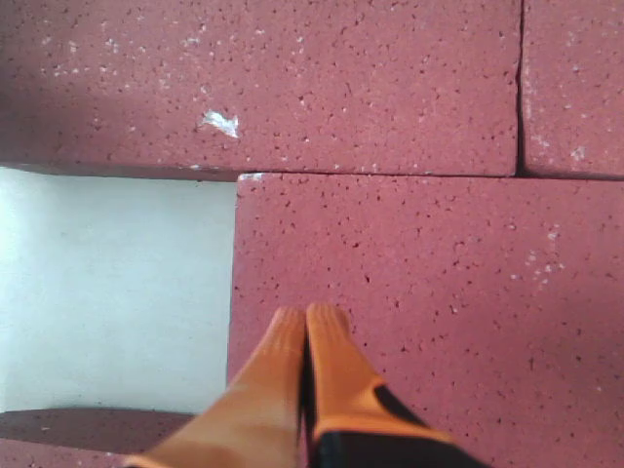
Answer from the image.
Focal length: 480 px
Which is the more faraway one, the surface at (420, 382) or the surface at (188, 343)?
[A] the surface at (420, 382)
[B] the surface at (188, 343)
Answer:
[B] the surface at (188, 343)
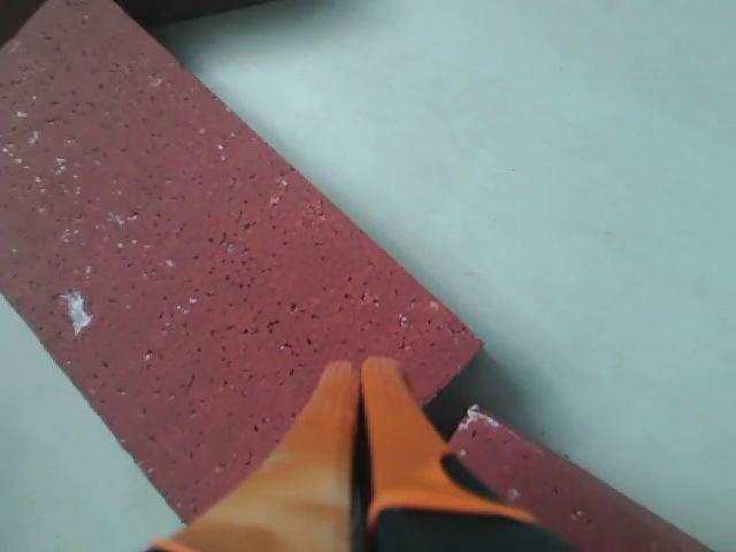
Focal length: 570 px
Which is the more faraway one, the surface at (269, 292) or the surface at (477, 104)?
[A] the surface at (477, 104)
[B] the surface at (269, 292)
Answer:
[A] the surface at (477, 104)
